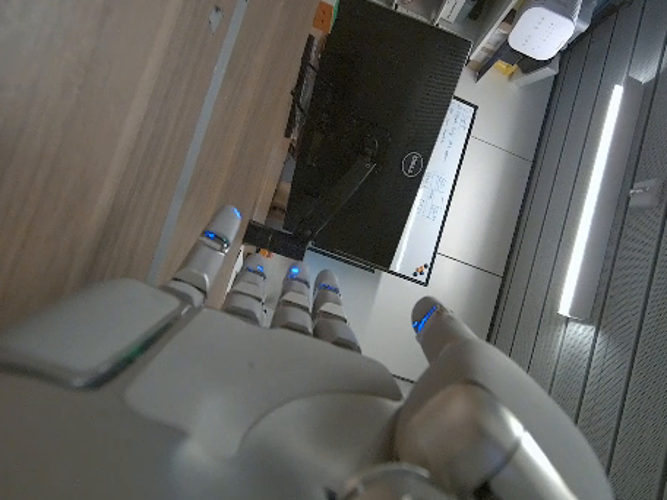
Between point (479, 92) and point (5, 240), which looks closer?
point (5, 240)

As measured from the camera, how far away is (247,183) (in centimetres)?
45.9

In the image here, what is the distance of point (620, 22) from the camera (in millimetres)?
1799

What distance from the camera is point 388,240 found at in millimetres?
986

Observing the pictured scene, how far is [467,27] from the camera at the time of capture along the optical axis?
204.1cm

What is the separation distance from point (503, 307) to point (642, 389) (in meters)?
0.964

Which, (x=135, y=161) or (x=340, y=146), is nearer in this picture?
(x=135, y=161)

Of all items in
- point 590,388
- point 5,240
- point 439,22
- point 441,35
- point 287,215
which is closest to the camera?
point 5,240

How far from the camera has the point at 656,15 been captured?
158.6 centimetres

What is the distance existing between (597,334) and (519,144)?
4.369ft

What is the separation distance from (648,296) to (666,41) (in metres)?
1.195

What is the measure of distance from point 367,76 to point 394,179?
0.841 feet

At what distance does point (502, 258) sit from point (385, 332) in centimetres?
98.6

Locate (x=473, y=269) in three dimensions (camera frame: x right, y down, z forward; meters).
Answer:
(1.012, 0.132, 2.253)

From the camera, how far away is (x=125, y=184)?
0.200 meters

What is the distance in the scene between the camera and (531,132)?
223.8 centimetres

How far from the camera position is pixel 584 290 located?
1.537 metres

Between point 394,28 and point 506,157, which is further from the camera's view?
point 506,157

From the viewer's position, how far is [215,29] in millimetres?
244

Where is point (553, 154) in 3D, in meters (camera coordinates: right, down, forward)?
(1.493, -0.599, 2.080)

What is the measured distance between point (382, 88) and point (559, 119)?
76.48 inches

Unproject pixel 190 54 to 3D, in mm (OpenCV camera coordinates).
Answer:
(-92, -118, 222)

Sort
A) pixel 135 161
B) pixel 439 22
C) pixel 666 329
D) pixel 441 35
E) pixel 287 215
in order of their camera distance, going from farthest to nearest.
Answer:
pixel 439 22 → pixel 666 329 → pixel 287 215 → pixel 441 35 → pixel 135 161
